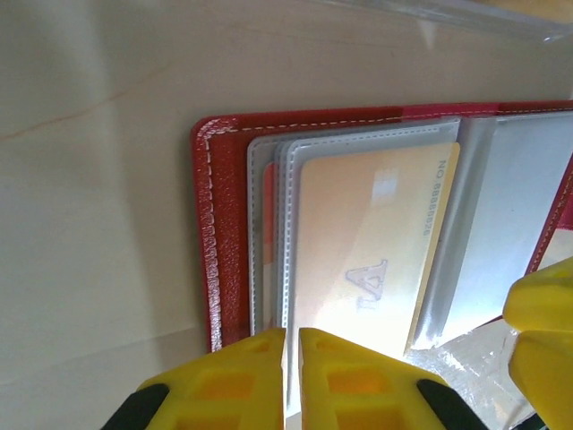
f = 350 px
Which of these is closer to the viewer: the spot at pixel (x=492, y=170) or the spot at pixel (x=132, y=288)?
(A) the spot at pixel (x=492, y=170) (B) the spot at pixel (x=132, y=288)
B
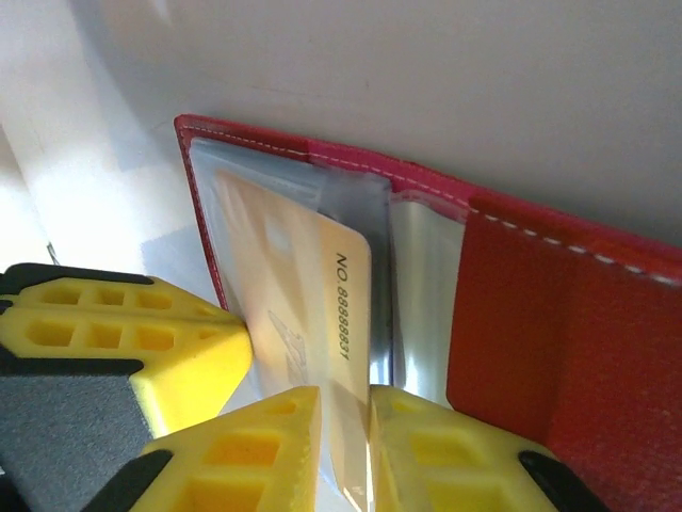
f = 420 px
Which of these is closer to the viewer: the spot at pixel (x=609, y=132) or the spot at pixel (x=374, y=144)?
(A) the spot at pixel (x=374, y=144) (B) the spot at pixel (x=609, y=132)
B
